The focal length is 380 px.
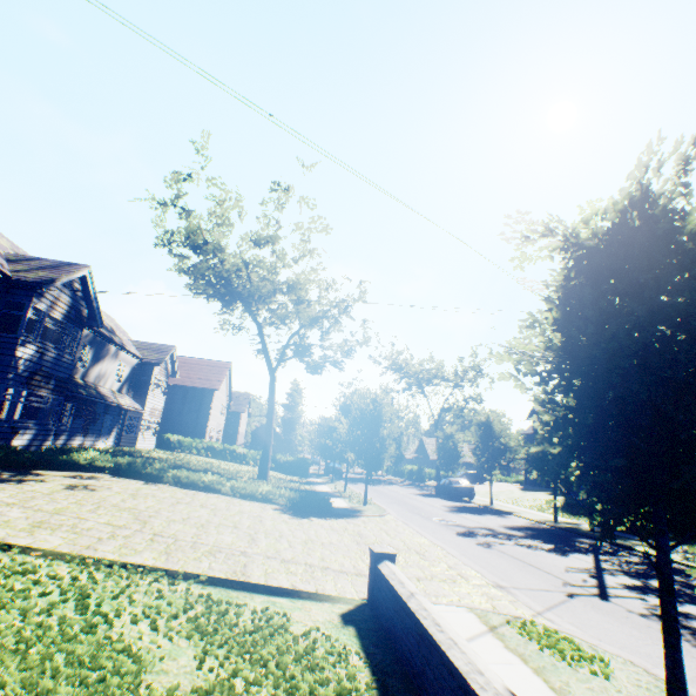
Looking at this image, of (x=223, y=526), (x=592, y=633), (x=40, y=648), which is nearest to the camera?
(x=40, y=648)

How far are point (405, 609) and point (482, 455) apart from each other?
25.6m

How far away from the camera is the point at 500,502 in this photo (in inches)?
1173

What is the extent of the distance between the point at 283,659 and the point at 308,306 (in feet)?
86.0

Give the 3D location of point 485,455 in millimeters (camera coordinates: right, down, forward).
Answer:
(10624, 8419, 28749)

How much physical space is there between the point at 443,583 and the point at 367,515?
29.6ft

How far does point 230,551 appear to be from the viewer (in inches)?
324

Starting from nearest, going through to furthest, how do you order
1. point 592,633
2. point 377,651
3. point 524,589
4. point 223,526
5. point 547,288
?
point 377,651, point 547,288, point 592,633, point 524,589, point 223,526

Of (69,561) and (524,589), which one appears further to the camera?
(524,589)

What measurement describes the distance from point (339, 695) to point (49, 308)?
1924 centimetres

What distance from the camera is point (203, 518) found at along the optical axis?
10.9 m

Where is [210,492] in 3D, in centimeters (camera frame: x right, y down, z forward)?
(-591, 625, 1604)

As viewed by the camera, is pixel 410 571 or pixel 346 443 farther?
pixel 346 443

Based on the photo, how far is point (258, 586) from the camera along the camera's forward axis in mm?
6918

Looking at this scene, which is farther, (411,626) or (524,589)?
(524,589)

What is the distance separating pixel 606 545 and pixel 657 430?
50.0 feet

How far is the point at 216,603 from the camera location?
18.5ft

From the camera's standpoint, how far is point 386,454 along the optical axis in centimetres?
2007

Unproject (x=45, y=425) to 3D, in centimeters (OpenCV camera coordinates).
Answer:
(-1458, 377, 1809)

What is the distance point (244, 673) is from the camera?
13.8 feet

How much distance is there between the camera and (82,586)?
5516 mm

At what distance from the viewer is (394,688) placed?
174 inches

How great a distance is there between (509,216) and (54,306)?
19495 mm
